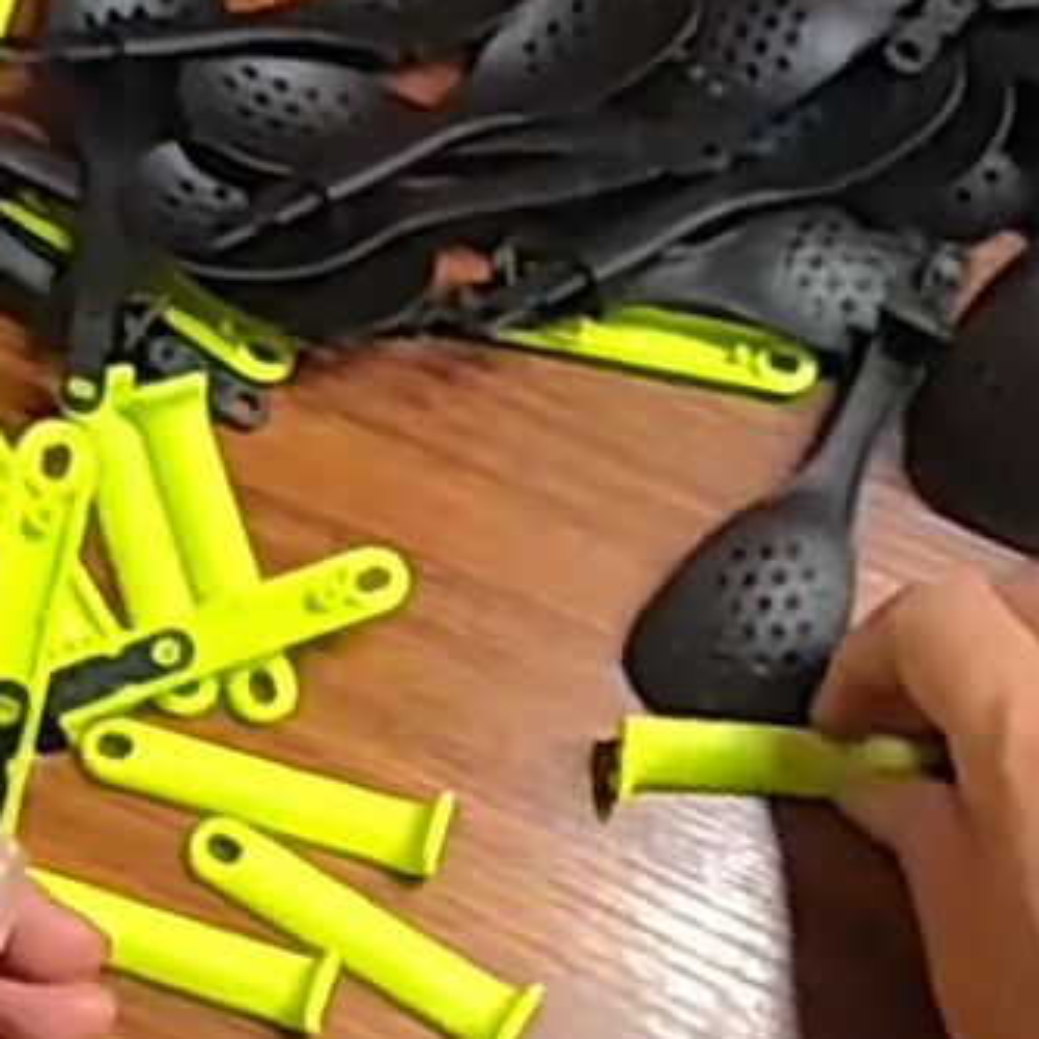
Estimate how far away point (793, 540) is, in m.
0.45
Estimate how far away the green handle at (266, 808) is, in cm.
43.5
